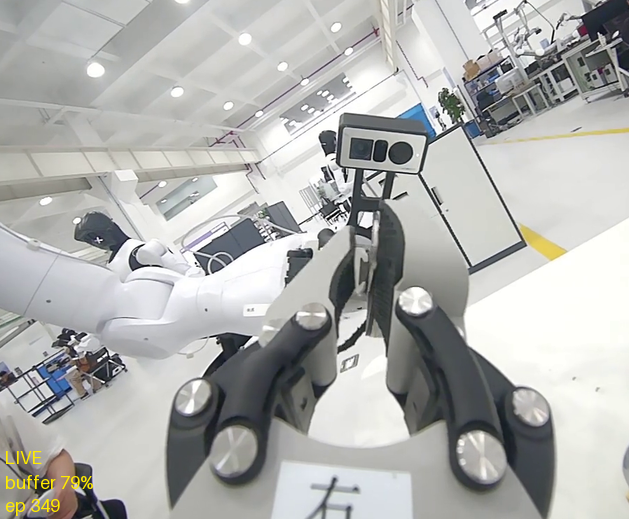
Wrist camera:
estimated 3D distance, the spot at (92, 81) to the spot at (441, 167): 4.50 m
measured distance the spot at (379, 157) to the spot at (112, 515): 1.48 m
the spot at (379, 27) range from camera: 5.50 m
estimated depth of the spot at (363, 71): 5.67 m
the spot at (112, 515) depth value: 1.17 m
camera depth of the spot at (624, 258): 0.36 m
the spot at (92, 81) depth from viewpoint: 4.15 m
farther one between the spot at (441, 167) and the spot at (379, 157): the spot at (441, 167)
